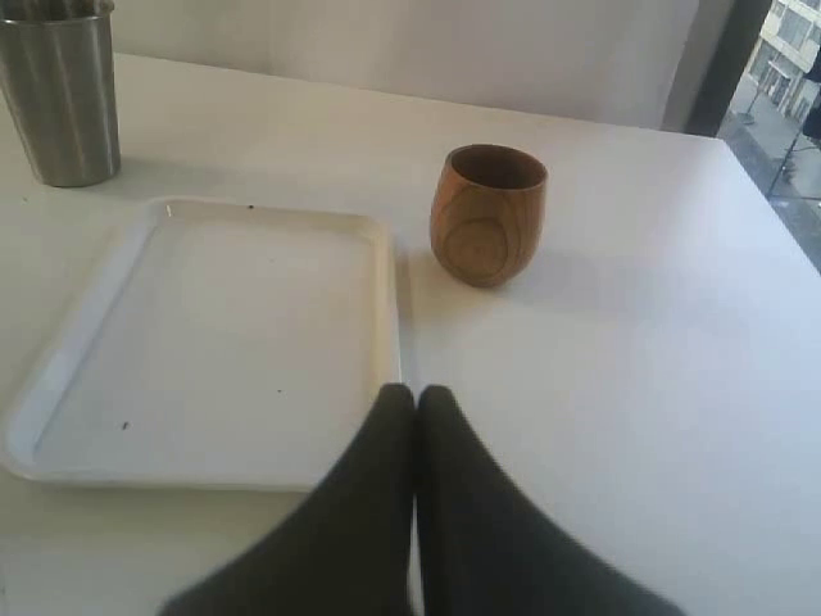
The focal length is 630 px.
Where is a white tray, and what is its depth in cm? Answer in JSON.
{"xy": [223, 353], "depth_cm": 35.4}
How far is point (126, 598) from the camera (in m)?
0.243
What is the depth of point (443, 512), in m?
0.076
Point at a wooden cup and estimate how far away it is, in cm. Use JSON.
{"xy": [489, 202], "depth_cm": 39.2}
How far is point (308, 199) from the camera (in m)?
0.510
